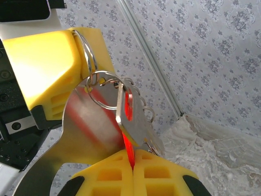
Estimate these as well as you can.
**Question:** What distance separates pixel (244, 96) from the camera? No need to be exact.
**Answer:** 52 cm

**Question:** Say whether the red key at pixel (129, 143) sits closer to the lens than pixel (128, 25) does. True or false?
**Answer:** true

**Question:** From where this photo was taken, how far away is pixel (105, 77)? No need to be exact.
**Answer:** 8 cm

**Question:** closest to cam between the silver tag at pixel (81, 122) and pixel (78, 13)?
**Answer:** the silver tag at pixel (81, 122)

**Question:** Find the real distance, not the image one, between the red key at pixel (129, 143) and pixel (105, 77). No need to be exact.
**Answer:** 3 cm

**Question:** please estimate depth for pixel (126, 22)
No need to be exact.
**Answer:** 73 cm

**Question:** What distance separates pixel (70, 59) from the camera? No need to be exact.
**Answer:** 6 cm

